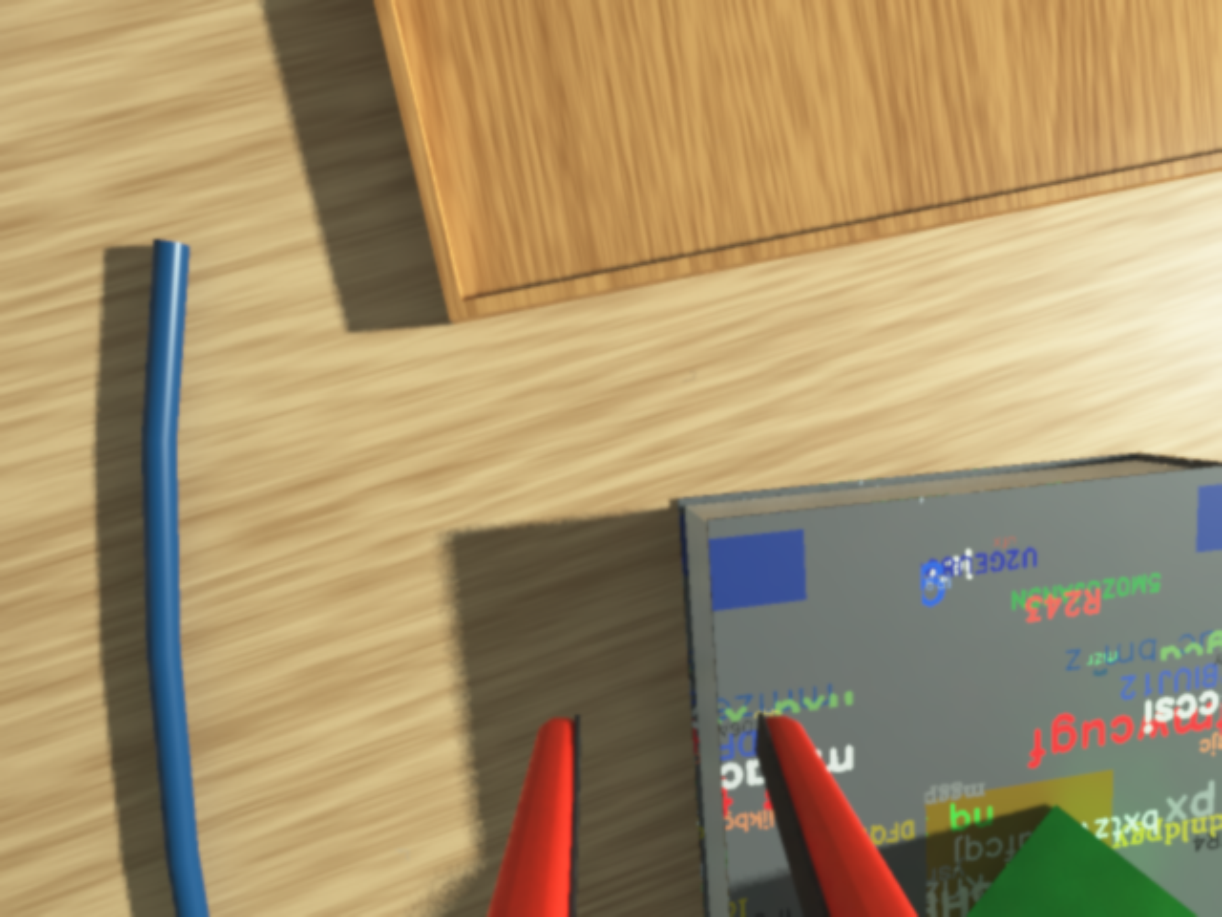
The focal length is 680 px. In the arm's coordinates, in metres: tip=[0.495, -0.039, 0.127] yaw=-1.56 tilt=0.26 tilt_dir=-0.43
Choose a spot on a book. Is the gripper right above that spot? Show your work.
Book: pixel (965, 669)
Where the gripper would land: (604, 581)
Error right in the image ~ 0.077 m
Error up in the image ~ -0.016 m
Image right, in the arm's axes = (cos(yaw), sin(yaw)) = (cos(-1.56), sin(-1.56)) = (0.011, -1.000)
Image up, in the arm's axes = (-sin(yaw), cos(yaw)) = (1.000, 0.011)
Move = error right * image right + error up * image up = 0.077 * (0.011, -1.000) + (-0.016) * (1.000, 0.011) = (-0.015, -0.077) m
Goal = tip + move = (0.495, -0.039) + (-0.015, -0.077) = (0.480, -0.116) m
Distance to move = sqrt((-0.015)**2 + (-0.077)**2) = 0.078 m
Lined up (within 0.02 m)? 0.078 >= 0.02, so no
